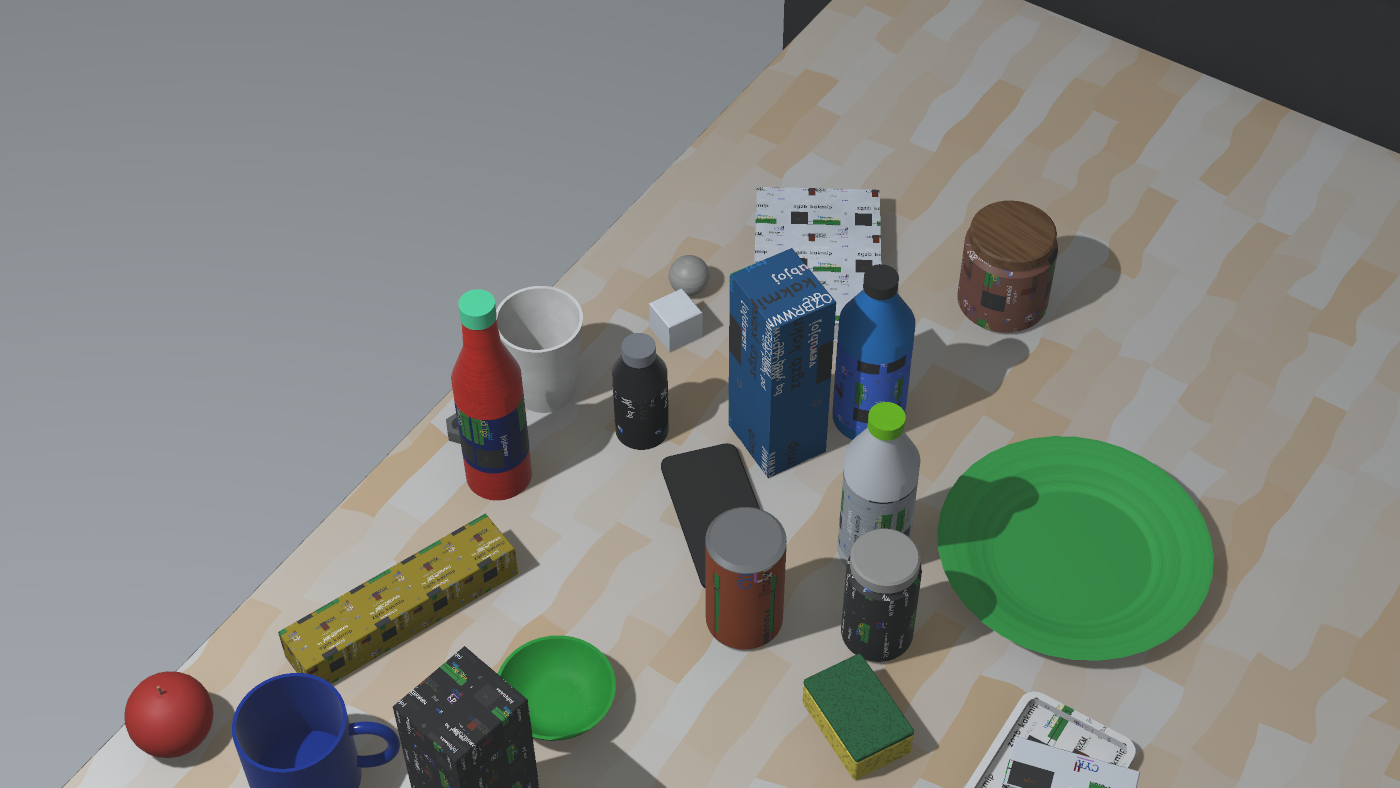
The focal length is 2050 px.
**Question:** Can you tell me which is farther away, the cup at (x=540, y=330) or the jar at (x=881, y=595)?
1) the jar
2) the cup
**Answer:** 2) the cup

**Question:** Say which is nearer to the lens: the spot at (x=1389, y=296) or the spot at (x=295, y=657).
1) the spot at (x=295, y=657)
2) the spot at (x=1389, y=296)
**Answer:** 1) the spot at (x=295, y=657)

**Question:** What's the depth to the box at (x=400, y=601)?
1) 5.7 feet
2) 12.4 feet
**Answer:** 1) 5.7 feet

